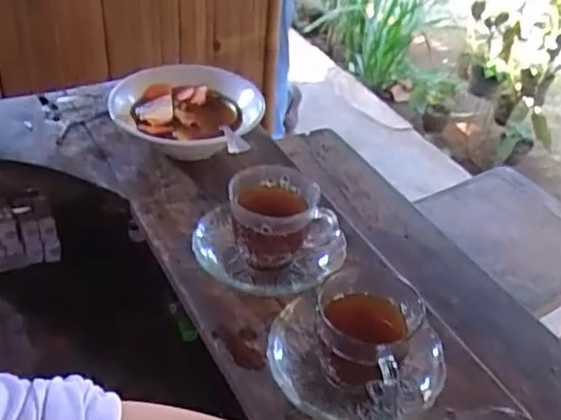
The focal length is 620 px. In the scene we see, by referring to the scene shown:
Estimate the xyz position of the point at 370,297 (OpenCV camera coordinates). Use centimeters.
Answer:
(7.3, 7.1, 50.5)

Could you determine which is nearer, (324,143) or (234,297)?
(234,297)

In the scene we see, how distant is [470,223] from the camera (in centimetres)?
112.7

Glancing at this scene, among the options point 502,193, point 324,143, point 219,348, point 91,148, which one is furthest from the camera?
point 502,193

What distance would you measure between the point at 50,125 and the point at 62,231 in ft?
0.473

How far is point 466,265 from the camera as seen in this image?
841mm

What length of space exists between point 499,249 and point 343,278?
0.672 metres

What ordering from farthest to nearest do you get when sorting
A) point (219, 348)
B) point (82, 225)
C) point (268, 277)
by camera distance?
1. point (82, 225)
2. point (268, 277)
3. point (219, 348)

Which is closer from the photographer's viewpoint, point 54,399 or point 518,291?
point 54,399

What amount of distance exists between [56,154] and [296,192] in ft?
1.003

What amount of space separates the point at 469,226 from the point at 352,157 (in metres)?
0.262

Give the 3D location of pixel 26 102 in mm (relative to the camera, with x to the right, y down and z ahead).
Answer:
(-312, -132, 784)

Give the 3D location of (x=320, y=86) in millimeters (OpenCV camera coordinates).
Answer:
(182, -565, 2852)

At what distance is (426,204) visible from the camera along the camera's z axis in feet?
3.764

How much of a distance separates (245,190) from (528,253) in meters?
0.700

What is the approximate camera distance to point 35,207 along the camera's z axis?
75.5 cm

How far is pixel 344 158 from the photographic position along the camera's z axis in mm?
1035

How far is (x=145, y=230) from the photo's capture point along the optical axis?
62.4 cm

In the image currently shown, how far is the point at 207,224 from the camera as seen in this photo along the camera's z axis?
2.022ft

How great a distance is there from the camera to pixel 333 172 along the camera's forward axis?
0.988 m

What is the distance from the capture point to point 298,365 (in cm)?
50.6

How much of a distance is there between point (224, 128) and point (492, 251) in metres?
0.585

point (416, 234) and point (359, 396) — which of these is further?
point (416, 234)
